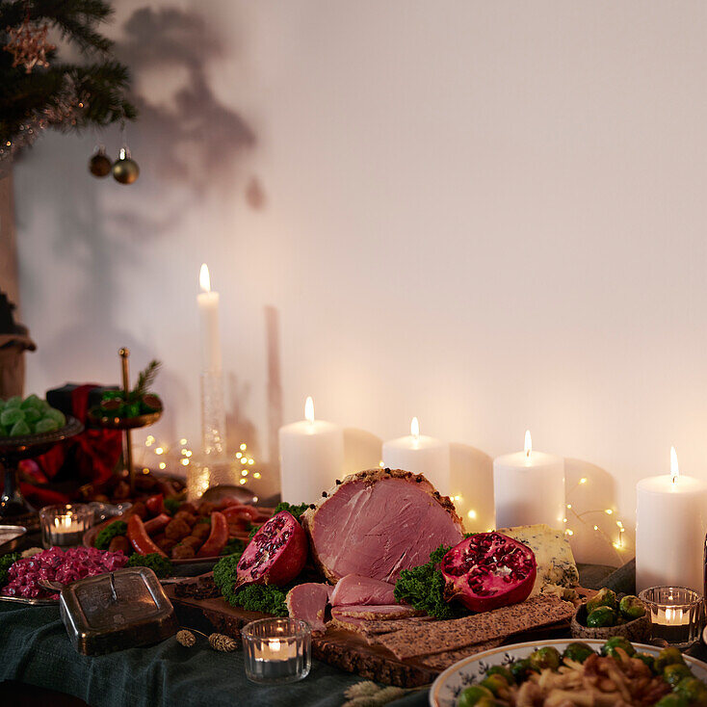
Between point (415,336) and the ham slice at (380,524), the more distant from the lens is point (415,336).
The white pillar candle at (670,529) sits 4.5ft from the camera.
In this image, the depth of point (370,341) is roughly 5.7ft.
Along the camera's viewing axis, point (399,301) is 5.6ft out.
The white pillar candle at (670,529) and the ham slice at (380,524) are 0.9ft apart.
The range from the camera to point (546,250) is 5.1ft.
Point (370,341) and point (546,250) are 1.0ft apart.
